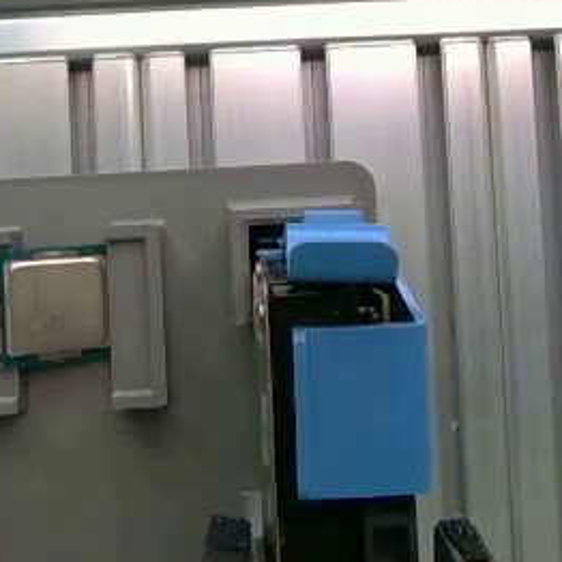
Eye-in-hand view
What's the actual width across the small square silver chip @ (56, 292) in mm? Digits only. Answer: 30
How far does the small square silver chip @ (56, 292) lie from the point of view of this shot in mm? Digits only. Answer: 265
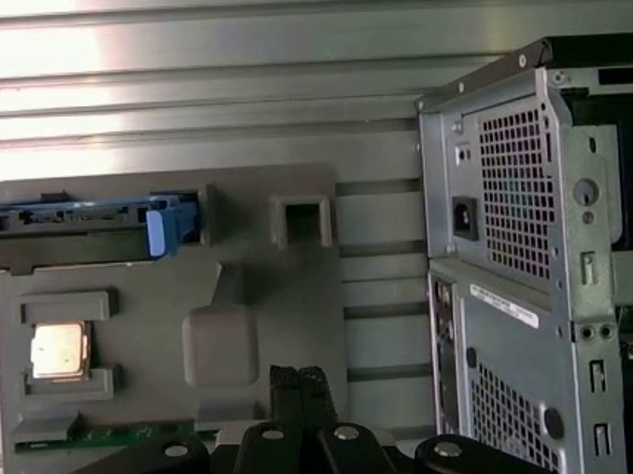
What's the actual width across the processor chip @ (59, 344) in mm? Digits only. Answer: 34
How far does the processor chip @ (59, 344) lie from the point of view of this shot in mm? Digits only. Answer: 353
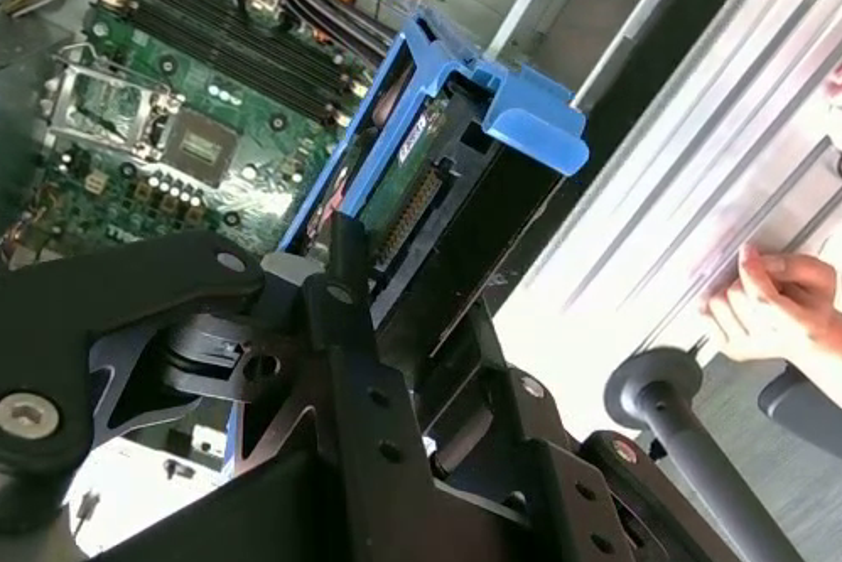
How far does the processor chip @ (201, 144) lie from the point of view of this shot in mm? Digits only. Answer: 432
